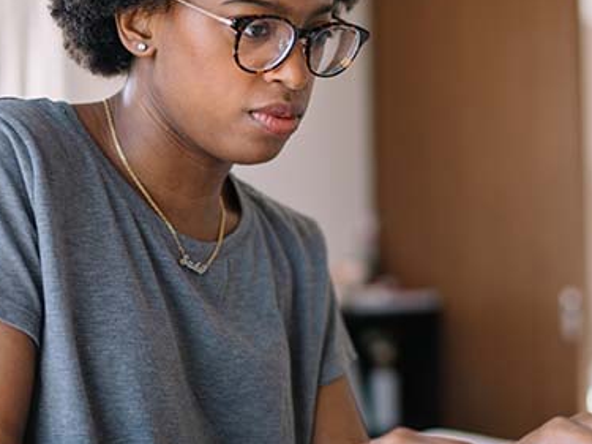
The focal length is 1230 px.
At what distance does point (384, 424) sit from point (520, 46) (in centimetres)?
135

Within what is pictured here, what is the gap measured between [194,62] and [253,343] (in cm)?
30

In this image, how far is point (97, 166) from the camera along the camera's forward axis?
1241mm

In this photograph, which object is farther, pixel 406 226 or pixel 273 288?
pixel 406 226

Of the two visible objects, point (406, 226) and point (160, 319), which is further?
point (406, 226)

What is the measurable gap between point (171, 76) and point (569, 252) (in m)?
2.87

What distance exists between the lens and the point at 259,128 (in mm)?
1270

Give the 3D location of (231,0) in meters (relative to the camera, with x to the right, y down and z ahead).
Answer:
(-0.07, -0.23, 1.27)

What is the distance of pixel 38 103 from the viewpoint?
1.26m

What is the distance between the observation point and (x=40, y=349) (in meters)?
1.12

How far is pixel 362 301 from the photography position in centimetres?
422

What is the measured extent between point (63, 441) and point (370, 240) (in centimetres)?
345

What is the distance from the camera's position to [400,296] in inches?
171

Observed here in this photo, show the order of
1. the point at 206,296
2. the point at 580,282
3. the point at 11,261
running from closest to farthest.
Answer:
the point at 11,261 → the point at 206,296 → the point at 580,282

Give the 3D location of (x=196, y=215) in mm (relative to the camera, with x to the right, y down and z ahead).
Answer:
(-106, -7, 1345)

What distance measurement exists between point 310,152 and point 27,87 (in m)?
1.14

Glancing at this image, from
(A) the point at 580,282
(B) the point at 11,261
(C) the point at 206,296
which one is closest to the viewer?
(B) the point at 11,261

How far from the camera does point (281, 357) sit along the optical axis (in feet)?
4.44

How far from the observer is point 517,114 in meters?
4.11

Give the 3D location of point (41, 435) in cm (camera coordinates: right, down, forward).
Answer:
(-22, 19, 113)

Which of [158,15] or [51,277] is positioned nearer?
[51,277]

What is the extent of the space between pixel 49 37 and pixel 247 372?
2558mm

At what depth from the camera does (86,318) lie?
1157 mm
